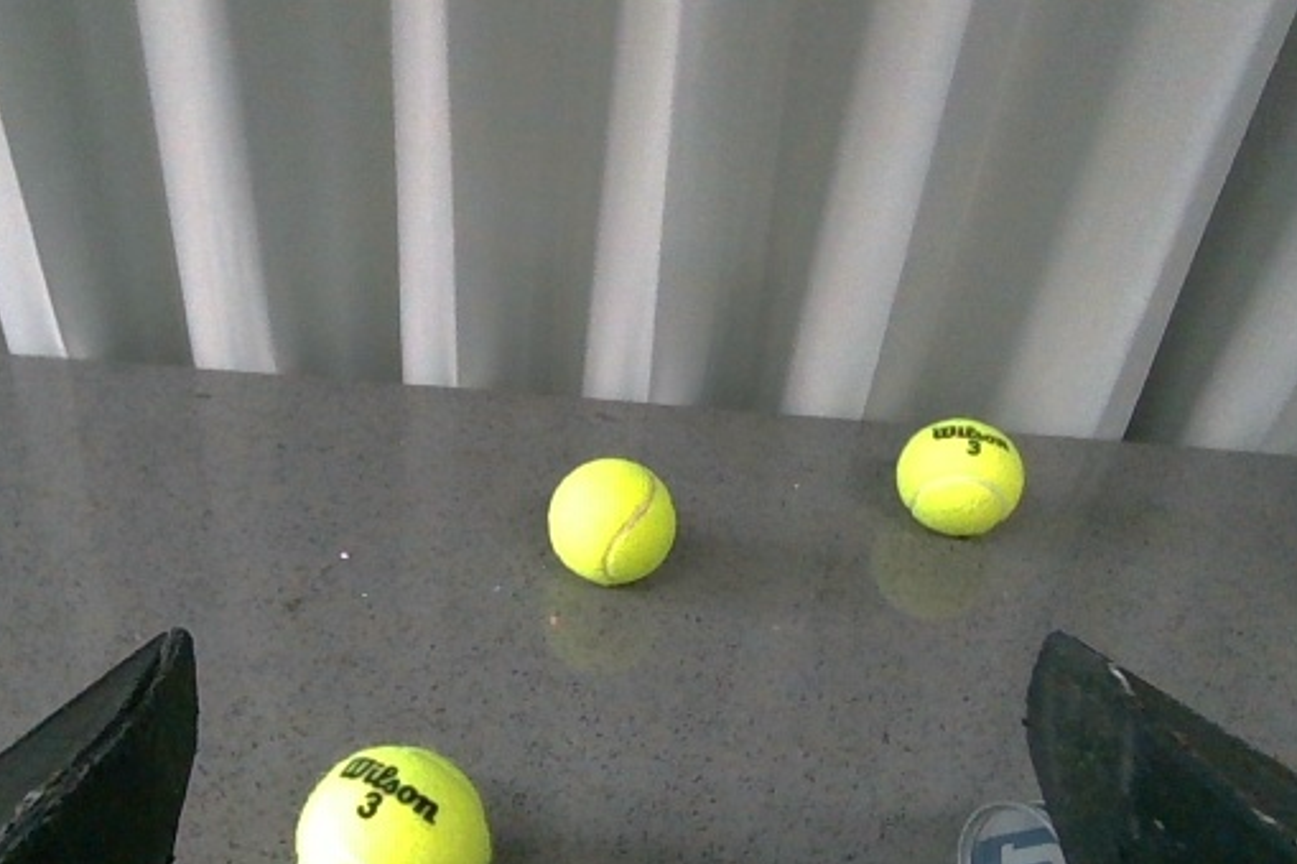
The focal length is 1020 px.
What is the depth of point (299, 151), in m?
0.660
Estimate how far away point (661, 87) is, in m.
0.604
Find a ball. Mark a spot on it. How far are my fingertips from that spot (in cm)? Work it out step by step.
Where the fingertips would meet: at (600, 676), depth ≈ 10.2 cm
Ball: at (391, 827), depth ≈ 33.4 cm
Forward = object depth − fingertip depth = 33.4 − 10.2 = 23.2 cm
Right of the fingertips ≈ -4.8 cm
Down from the fingertips ≈ 9.9 cm
Distance = √(forward² + right² + down²) = √(23.2² + (-4.8)² + 9.9²) = 25.7 cm
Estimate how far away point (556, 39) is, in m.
0.612
